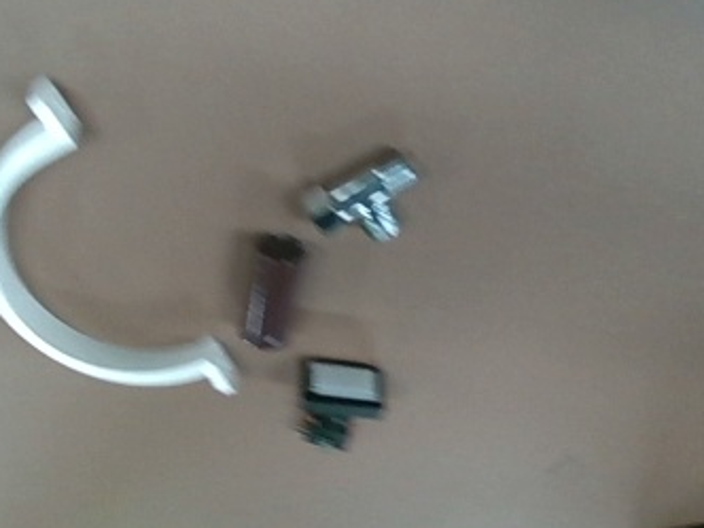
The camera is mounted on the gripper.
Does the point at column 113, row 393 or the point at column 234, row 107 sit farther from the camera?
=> The point at column 113, row 393
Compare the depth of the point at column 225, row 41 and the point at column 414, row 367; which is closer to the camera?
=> The point at column 225, row 41
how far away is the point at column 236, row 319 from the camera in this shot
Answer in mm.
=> 488 millimetres
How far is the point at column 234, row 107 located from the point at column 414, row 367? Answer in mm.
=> 201 millimetres
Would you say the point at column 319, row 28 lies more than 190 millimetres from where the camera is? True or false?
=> True
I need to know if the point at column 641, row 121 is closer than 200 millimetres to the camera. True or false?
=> False
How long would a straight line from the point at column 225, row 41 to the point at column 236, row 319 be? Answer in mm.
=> 165 millimetres
